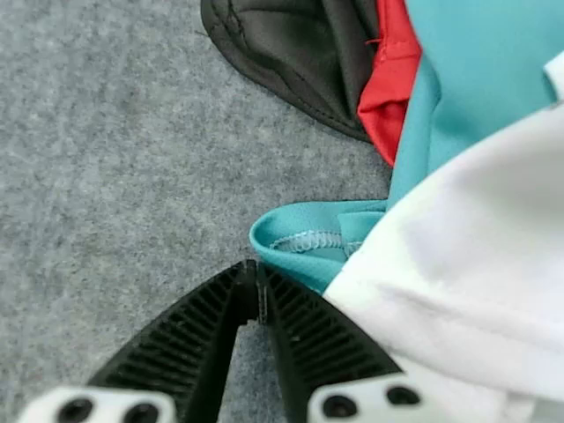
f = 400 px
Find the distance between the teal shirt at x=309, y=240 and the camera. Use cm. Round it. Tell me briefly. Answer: Relative to the camera, the teal shirt at x=309, y=240 sits at a depth of 13 cm.
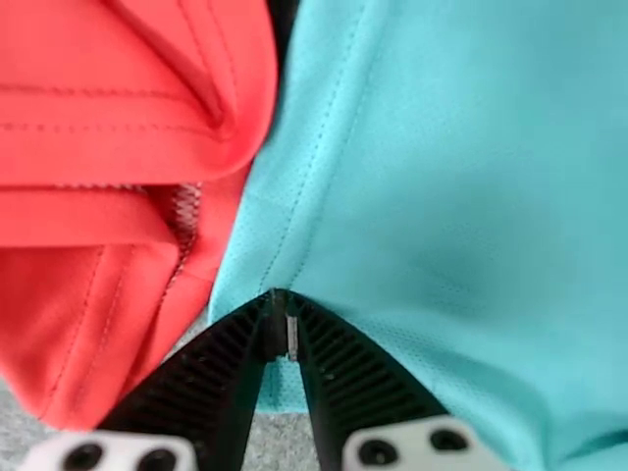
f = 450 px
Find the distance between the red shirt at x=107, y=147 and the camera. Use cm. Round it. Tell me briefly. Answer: Relative to the camera, the red shirt at x=107, y=147 sits at a depth of 8 cm.
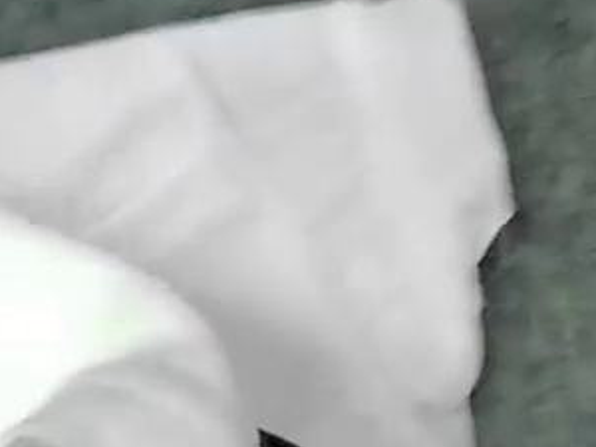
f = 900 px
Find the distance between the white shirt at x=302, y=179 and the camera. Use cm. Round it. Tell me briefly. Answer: Relative to the camera, the white shirt at x=302, y=179 sits at a depth of 21 cm.
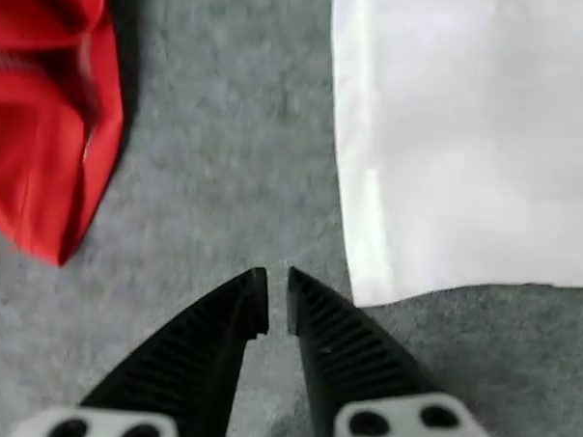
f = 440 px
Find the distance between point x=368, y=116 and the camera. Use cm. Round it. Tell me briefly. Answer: Relative to the camera, point x=368, y=116 sits at a depth of 19 cm.
